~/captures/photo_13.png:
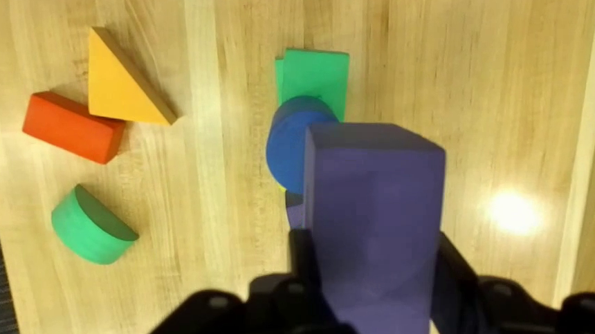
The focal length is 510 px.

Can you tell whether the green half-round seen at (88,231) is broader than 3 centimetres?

Yes

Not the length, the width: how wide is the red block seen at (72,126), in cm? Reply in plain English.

The red block seen at (72,126) is roughly 4.4 centimetres across.

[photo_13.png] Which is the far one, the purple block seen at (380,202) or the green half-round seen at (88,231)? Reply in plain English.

Of the pair the purple block seen at (380,202) and the green half-round seen at (88,231), the one farther out is the green half-round.

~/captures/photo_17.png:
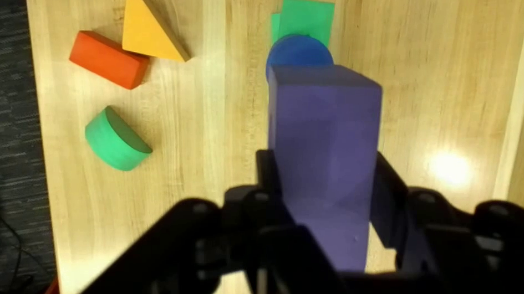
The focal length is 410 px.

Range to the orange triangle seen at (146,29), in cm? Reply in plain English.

Measured from the camera, the orange triangle seen at (146,29) is 44.6 centimetres away.

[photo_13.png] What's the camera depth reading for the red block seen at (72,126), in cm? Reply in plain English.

In camera coordinates, the red block seen at (72,126) has a depth of 44.5 centimetres.

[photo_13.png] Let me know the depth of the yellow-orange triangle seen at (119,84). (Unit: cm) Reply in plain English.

The distance between the lens and the yellow-orange triangle seen at (119,84) is 43.8 centimetres.

